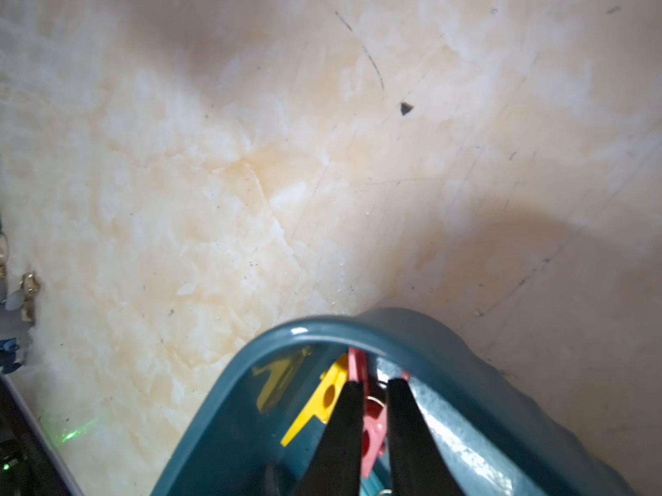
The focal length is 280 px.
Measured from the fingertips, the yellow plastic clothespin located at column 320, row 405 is 4.7 centimetres away.
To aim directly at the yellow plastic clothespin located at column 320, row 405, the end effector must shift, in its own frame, down.
